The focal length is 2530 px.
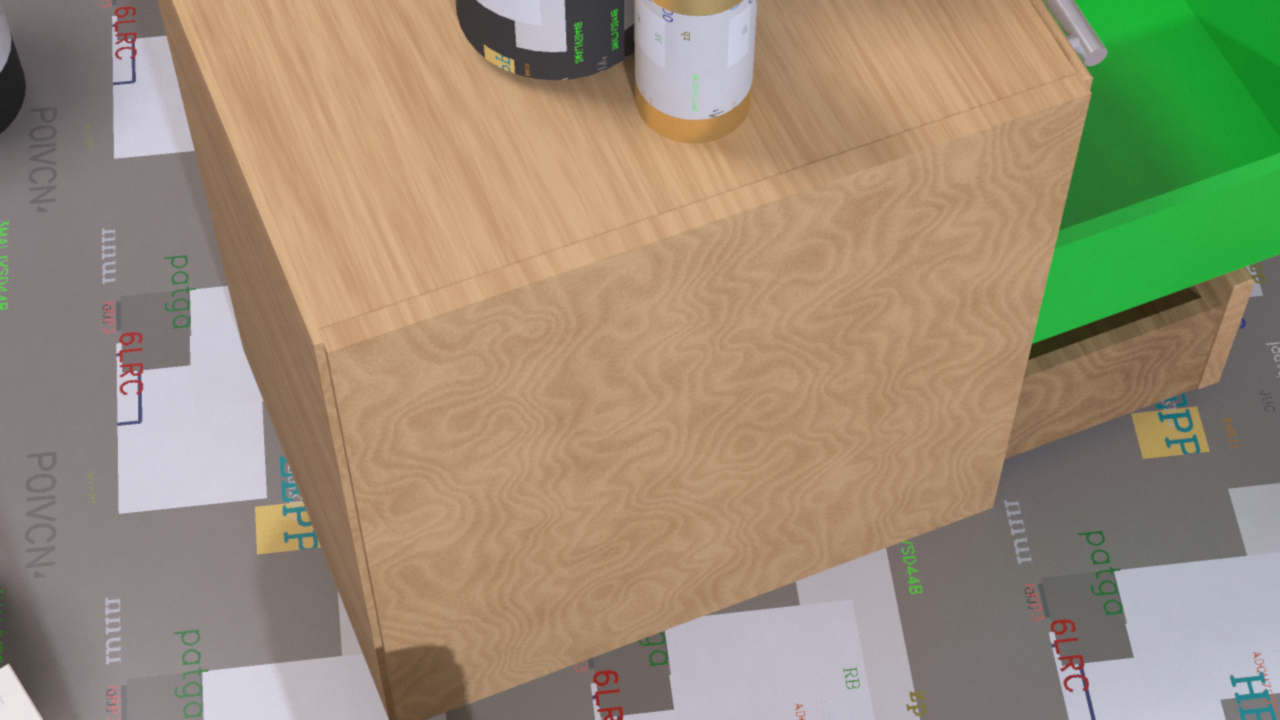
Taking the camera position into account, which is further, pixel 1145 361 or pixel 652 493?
pixel 1145 361

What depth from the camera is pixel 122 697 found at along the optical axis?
3.987 feet

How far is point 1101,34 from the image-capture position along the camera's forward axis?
128.1cm

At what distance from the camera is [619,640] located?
1223 mm

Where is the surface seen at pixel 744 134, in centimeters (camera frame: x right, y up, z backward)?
(4.1, 8.8, -98.1)

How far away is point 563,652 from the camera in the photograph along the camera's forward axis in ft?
3.967

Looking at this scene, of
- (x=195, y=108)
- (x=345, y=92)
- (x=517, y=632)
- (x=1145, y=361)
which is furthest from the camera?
(x=1145, y=361)

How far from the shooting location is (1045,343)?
1.308 metres

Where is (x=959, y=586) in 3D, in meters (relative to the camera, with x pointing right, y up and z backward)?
(0.158, -0.112, -1.247)

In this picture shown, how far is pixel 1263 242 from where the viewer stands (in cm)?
119.5

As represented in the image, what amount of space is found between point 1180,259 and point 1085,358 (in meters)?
0.073

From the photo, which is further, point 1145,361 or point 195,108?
point 1145,361

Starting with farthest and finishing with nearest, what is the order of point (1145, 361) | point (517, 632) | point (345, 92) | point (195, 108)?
point (1145, 361)
point (517, 632)
point (195, 108)
point (345, 92)

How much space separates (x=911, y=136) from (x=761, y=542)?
0.926ft

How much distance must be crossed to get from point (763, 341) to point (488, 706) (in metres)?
0.270

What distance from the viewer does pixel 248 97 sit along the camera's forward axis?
3.253ft

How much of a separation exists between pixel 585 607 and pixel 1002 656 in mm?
209

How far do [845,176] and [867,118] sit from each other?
30mm

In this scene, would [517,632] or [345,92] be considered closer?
[345,92]

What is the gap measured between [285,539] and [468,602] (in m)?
0.167

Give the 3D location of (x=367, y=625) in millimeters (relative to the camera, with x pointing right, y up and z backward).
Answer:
(-123, -119, -1137)

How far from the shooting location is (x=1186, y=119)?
4.107 ft

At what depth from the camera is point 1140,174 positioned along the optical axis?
123.3 cm
